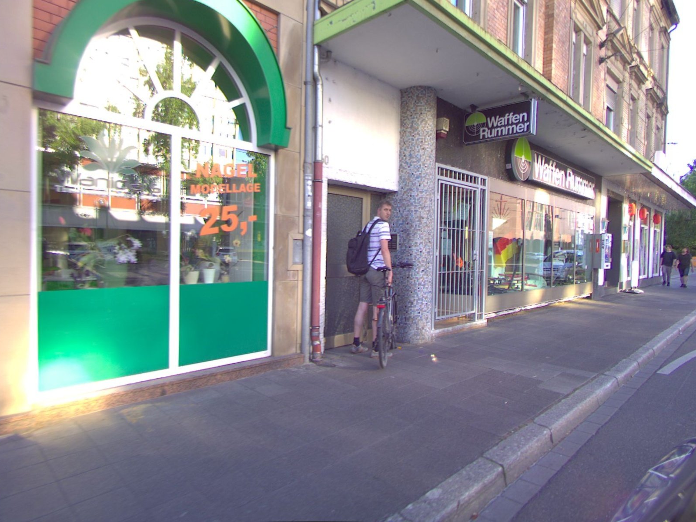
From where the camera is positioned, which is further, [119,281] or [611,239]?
[611,239]

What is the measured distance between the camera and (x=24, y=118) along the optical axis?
2.92 meters

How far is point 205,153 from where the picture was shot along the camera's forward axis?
20.5 ft

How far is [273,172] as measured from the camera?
16.0ft

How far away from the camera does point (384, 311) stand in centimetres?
540

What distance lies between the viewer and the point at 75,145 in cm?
858

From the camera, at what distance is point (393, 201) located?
6.67m

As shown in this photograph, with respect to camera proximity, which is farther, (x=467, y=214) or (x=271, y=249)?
(x=467, y=214)

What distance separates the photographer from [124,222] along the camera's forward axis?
8.49 meters

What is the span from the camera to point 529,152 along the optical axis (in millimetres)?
8914

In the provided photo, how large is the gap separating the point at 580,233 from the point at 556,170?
2.96 metres

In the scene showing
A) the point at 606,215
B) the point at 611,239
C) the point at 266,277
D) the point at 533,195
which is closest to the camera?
the point at 266,277

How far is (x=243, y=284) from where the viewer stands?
458 centimetres

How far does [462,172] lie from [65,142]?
7.84m

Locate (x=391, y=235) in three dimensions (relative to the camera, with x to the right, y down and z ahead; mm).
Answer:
(538, -308, 5540)

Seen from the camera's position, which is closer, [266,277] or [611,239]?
[266,277]

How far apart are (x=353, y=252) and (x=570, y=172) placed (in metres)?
7.86

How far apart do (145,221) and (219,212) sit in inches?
136

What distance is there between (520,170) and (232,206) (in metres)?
6.42

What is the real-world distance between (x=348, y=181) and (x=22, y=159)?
3805 mm

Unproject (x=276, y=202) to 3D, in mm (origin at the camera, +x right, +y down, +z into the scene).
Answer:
(-823, -642, 4857)

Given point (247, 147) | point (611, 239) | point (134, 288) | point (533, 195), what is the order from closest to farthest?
point (134, 288) → point (247, 147) → point (533, 195) → point (611, 239)

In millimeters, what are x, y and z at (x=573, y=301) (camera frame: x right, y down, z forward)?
(6016, 1044, 12086)
